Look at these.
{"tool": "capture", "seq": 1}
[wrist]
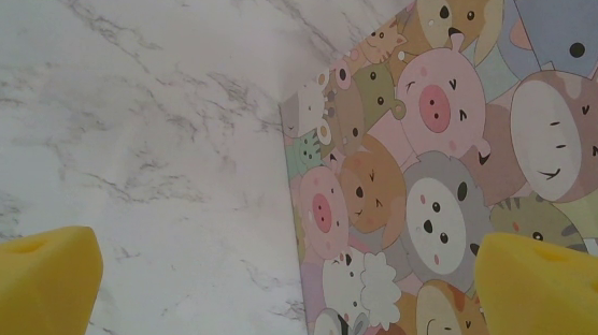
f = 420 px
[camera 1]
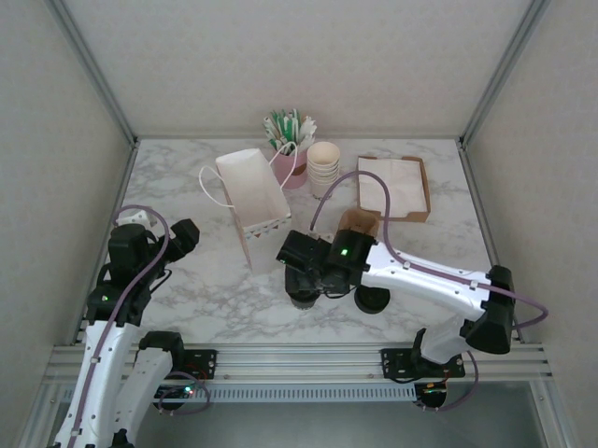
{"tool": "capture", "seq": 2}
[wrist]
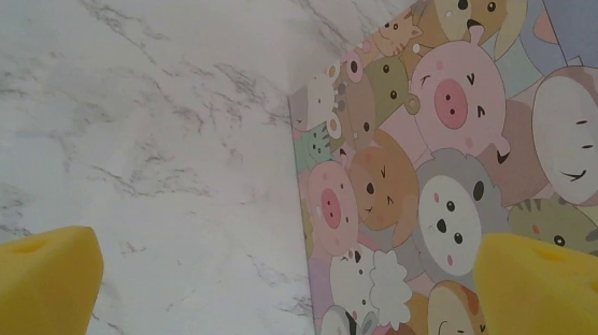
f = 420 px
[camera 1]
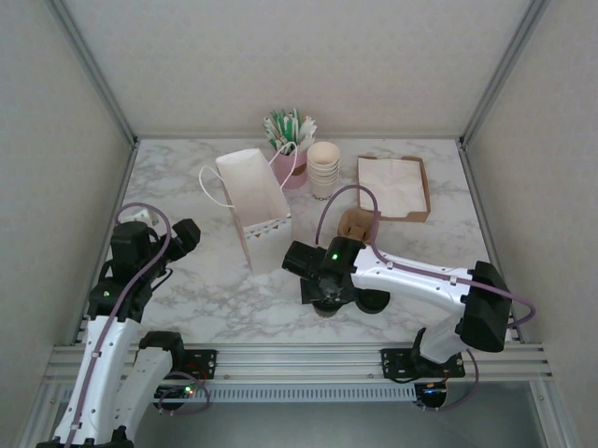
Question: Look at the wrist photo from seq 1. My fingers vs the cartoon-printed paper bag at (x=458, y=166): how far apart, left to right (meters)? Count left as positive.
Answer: -0.09

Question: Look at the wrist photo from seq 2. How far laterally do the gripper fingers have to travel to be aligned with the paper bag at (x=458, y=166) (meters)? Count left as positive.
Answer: -0.09

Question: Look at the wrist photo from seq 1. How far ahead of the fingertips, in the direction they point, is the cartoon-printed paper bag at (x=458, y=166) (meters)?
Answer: 0.11

